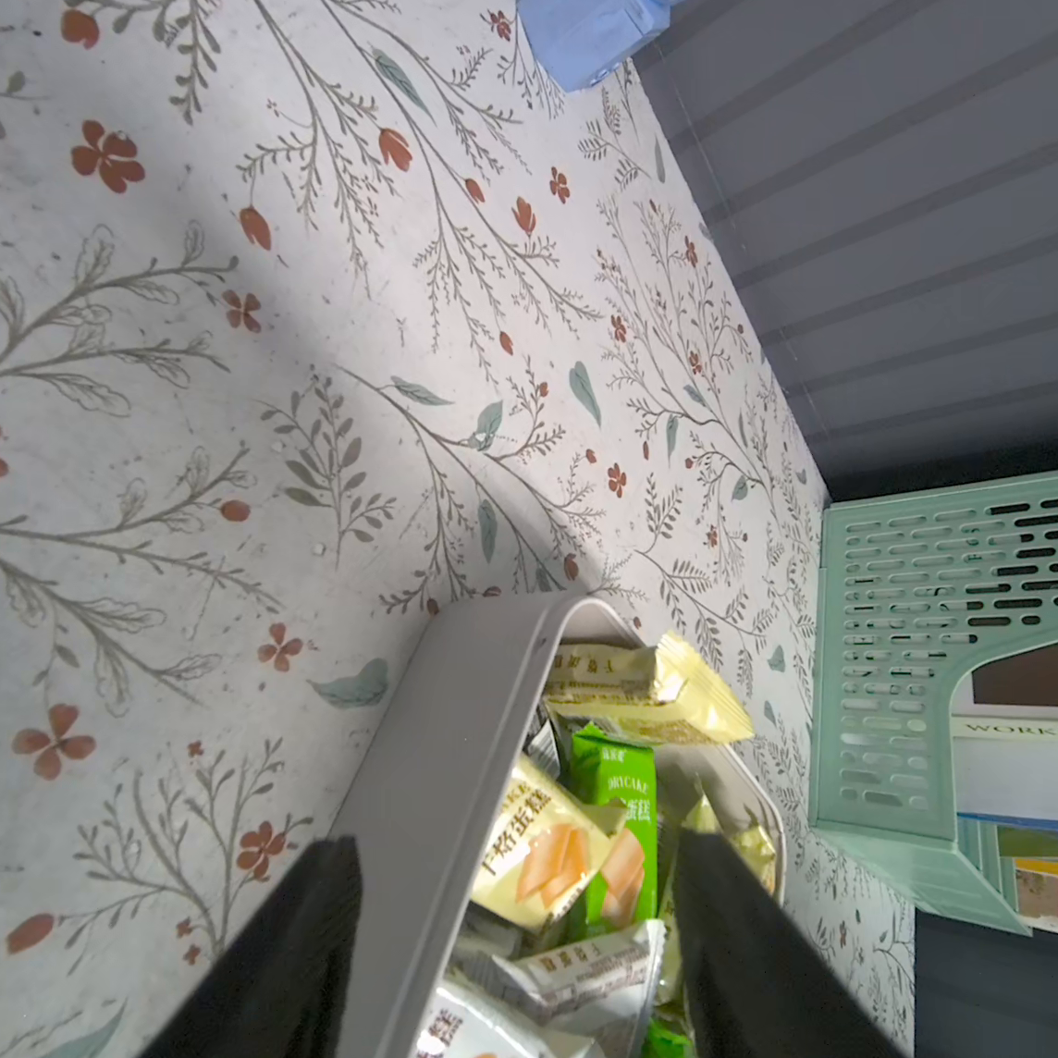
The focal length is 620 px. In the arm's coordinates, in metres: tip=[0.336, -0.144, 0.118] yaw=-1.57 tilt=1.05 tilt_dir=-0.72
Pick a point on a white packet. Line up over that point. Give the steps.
White packet: pixel (586, 987)
Going straight down, the gripper lands at: (210, 791)
Error right in the image ≈ 0.105 m
Error up in the image ≈ -0.062 m
Image right, in the arm's axes = (cos(yaw), sin(yaw)) = (cos(-1.57), sin(-1.57)) = (0.001, -1.000)
Image up, in the arm's axes = (-sin(yaw), cos(yaw)) = (1.000, 0.001)
Move = error right · image right + error up · image up = 0.105 · (0.001, -1.000) + (-0.062) · (1.000, 0.001) = (-0.062, -0.105) m
Target = tip + move = (0.336, -0.144) + (-0.062, -0.105) = (0.274, -0.249) m
Distance to move = √((-0.062)² + (-0.105)²) = 0.122 m
Lined up before moving (within 0.02 m)? 0.122 ≥ 0.02, so no
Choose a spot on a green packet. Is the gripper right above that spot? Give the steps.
Green packet: pixel (611, 767)
Going straight down, the gripper lands at: (210, 791)
Error right in the image ≈ 0.143 m
Error up in the image ≈ -0.005 m (measured parallel to the ground, though from here the point appears above the landing spot)
Image right, in the arm's axes = (cos(yaw), sin(yaw)) = (cos(-1.57), sin(-1.57)) = (0.001, -1.000)
Image up, in the arm's axes = (-sin(yaw), cos(yaw)) = (1.000, 0.001)
Move = error right · image right + error up · image up = 0.143 · (0.001, -1.000) + (-0.005) · (1.000, 0.001) = (-0.005, -0.143) m
Target = tip + move = (0.336, -0.144) + (-0.005, -0.143) = (0.331, -0.287) m
Distance to move = √((-0.005)² + (-0.143)²) = 0.143 m
Lined up (within 0.02 m)? 0.143 ≥ 0.02, so no
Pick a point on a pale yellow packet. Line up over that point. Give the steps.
Pale yellow packet: pixel (543, 855)
Going straight down, the gripper lands at: (210, 791)
Error right in the image ≈ 0.094 m
Error up in the image ≈ -0.026 m
Image right, in the arm's axes = (cos(yaw), sin(yaw)) = (cos(-1.57), sin(-1.57)) = (0.001, -1.000)
Image up, in the arm's axes = (-sin(yaw), cos(yaw)) = (1.000, 0.001)
Move = error right · image right + error up · image up = 0.094 · (0.001, -1.000) + (-0.026) · (1.000, 0.001) = (-0.026, -0.094) m
Target = tip + move = (0.336, -0.144) + (-0.026, -0.094) = (0.310, -0.238) m
Distance to move = √((-0.026)² + (-0.094)²) = 0.098 m
Lined up before moving (within 0.02 m)? 0.098 ≥ 0.02, so no
